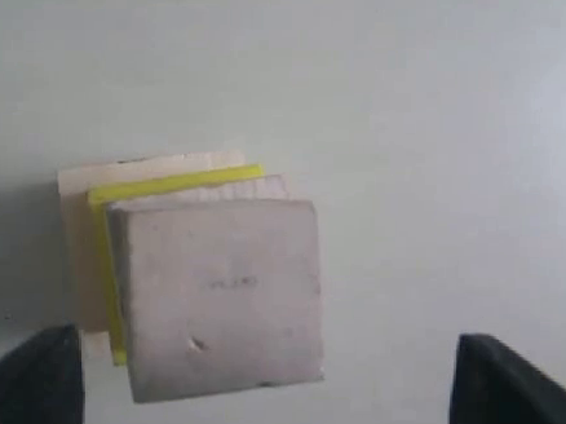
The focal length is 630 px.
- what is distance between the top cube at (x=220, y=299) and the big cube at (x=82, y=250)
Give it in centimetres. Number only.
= 15
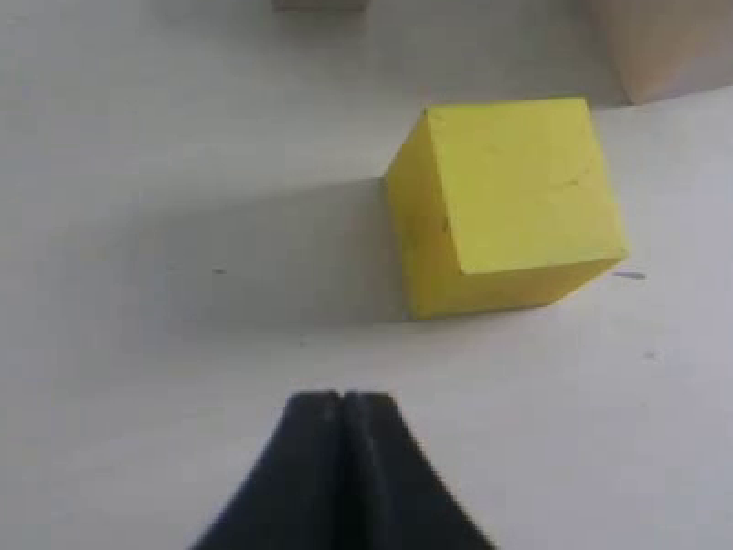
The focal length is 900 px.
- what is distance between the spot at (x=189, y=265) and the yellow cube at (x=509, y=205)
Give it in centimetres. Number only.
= 12
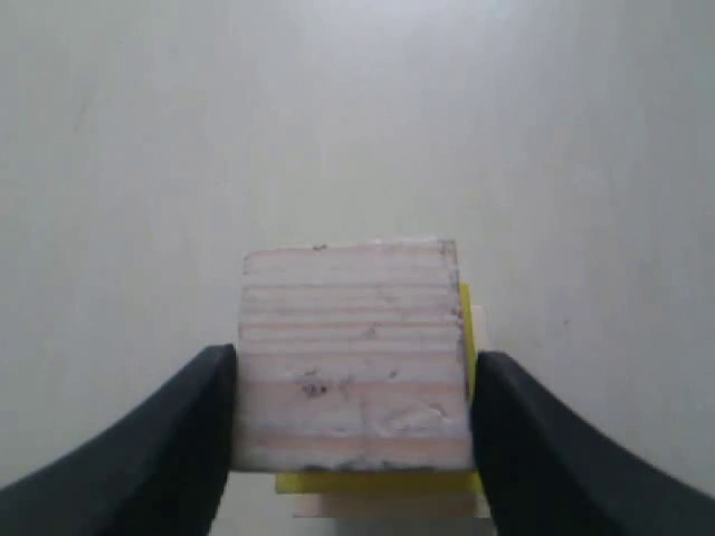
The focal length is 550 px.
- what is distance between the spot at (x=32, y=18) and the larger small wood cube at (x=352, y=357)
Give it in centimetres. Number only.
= 48
